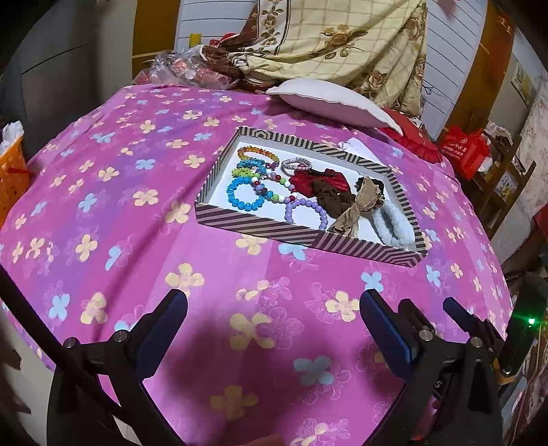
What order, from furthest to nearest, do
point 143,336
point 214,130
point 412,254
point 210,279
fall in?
point 214,130
point 412,254
point 210,279
point 143,336

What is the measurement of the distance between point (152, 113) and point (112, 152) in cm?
20.1

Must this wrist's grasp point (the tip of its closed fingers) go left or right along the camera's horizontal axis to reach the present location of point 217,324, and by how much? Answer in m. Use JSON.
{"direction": "left", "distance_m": 0.055}

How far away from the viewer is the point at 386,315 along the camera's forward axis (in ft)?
0.26

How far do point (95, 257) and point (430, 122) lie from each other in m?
1.63

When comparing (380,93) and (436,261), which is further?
(380,93)

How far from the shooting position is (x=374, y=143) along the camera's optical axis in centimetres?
54.0

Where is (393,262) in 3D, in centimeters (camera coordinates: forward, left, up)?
(27.4, -17.7, -4.8)

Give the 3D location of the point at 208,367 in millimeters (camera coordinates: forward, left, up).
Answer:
(155, 60, -124)

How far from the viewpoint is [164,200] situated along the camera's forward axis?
0.27 m

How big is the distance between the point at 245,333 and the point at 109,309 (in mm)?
146

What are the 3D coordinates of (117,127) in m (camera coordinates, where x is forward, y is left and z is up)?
(0.375, 0.399, 0.262)

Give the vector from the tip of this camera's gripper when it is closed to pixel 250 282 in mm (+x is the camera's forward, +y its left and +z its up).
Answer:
(90, 26, -21)

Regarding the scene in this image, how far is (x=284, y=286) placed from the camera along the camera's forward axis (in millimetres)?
226

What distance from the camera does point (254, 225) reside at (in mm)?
243

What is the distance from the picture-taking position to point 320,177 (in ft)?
1.13

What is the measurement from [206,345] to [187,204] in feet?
0.60

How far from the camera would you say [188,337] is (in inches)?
6.64

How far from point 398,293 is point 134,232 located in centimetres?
36.0

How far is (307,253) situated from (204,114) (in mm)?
423

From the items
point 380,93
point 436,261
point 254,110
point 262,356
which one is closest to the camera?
point 262,356

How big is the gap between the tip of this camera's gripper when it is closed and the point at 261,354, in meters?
0.09

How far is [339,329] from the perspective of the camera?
0.20 meters

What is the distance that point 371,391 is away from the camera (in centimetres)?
16.0

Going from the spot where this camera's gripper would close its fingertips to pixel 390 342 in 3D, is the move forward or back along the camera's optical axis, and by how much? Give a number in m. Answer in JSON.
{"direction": "back", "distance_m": 0.061}

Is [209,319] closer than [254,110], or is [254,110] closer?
[209,319]

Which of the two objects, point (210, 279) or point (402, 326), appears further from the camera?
point (210, 279)
